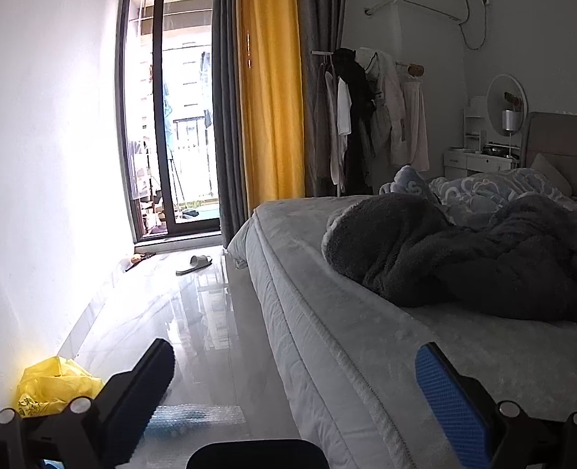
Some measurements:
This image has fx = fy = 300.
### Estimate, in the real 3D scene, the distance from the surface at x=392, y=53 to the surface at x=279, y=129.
1.22m

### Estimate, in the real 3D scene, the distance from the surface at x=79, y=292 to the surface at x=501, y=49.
3.40m

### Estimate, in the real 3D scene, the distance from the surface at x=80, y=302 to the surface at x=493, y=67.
3.36m

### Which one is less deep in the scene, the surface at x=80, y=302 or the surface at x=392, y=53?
the surface at x=80, y=302

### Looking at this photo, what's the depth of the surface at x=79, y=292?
1.16m

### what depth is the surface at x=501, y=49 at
1.73m

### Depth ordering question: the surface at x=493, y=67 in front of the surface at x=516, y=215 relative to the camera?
no

